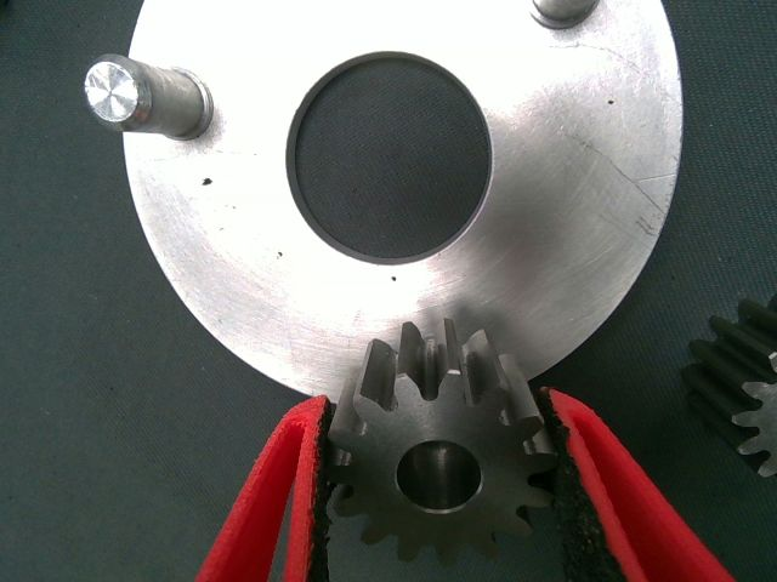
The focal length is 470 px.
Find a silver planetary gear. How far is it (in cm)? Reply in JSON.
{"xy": [436, 467], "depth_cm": 9.0}
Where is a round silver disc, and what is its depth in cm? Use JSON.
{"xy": [571, 255], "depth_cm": 11.6}
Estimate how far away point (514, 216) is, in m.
0.115
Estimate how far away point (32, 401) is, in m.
0.150
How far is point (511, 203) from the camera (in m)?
0.114
